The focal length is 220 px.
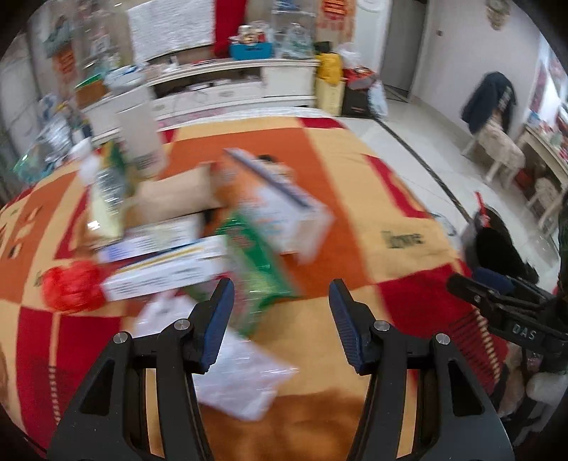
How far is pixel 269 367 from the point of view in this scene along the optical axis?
130 millimetres

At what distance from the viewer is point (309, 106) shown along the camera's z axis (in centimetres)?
155.3

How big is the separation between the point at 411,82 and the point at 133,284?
431.9cm

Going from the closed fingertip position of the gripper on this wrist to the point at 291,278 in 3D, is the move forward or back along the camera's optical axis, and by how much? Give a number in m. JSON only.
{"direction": "forward", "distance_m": 0.067}

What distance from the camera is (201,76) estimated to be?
1.298 meters

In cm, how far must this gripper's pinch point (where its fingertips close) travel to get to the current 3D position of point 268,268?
4.3

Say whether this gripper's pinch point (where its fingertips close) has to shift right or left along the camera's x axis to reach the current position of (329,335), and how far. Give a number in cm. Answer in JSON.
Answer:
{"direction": "right", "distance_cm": 4.1}

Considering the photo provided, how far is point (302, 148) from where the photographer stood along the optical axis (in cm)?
33.6

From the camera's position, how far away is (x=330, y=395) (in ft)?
0.437

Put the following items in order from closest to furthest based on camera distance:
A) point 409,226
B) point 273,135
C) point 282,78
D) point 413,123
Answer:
point 409,226
point 273,135
point 282,78
point 413,123

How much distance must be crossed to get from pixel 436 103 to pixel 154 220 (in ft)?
10.804

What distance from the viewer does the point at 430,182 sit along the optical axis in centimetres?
112.9

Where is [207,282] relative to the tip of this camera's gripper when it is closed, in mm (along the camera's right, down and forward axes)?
(-60, 7, 39)

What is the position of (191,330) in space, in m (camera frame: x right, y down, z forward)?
(-0.034, 0.038, 0.072)

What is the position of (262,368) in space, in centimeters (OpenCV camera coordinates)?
(-1.3, 9.4, 12.9)

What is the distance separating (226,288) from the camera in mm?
104

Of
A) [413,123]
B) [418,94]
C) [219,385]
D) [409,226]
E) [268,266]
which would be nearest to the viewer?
[219,385]

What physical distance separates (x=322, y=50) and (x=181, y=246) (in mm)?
1956

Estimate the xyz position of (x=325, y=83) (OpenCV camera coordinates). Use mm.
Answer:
(331, -1116, 1349)

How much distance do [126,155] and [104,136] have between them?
5.384ft

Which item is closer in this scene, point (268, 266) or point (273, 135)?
point (268, 266)

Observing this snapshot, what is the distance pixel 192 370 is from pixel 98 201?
20.0cm

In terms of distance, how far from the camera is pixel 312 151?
1.091 ft

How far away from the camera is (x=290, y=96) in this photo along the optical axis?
4.777ft

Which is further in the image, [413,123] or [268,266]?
[413,123]

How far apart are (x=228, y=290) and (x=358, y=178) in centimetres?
25.8

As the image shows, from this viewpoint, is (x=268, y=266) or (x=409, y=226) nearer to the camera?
(x=268, y=266)
